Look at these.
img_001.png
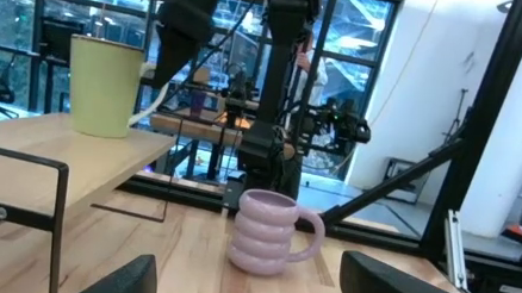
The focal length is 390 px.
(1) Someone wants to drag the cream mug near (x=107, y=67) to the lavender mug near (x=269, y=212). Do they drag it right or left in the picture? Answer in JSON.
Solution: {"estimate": "right"}
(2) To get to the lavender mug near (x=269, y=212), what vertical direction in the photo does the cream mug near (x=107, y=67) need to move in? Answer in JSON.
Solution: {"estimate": "down"}
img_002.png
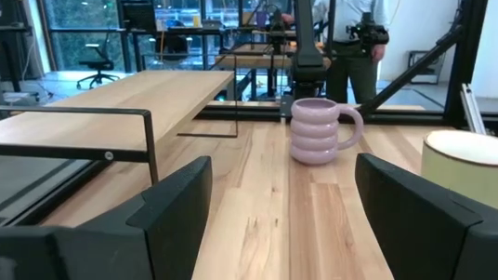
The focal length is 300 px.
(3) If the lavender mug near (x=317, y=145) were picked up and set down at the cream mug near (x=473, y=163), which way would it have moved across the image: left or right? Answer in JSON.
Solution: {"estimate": "right"}
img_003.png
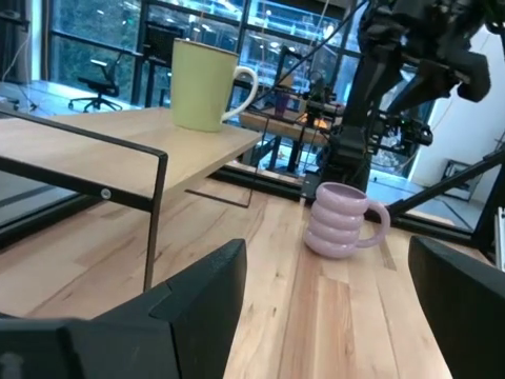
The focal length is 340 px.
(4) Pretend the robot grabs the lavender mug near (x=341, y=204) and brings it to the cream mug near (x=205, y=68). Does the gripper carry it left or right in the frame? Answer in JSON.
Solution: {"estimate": "left"}
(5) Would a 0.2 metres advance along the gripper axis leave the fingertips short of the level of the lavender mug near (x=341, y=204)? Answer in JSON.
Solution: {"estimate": true}
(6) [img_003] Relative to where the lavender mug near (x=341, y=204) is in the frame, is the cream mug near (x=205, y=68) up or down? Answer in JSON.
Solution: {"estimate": "up"}
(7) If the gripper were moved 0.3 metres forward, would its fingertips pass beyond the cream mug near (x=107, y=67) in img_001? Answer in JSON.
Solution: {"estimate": false}
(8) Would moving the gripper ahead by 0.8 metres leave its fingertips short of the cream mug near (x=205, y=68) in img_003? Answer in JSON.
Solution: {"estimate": false}
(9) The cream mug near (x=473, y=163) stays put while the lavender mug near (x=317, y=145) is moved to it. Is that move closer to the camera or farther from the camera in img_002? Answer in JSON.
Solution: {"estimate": "closer"}
